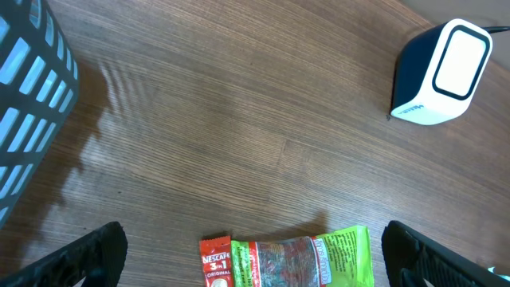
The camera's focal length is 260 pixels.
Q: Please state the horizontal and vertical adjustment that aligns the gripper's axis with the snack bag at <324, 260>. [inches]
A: 3.0 inches right / 6.7 inches down
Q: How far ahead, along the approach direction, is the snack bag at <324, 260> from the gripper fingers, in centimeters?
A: 13.0 centimeters
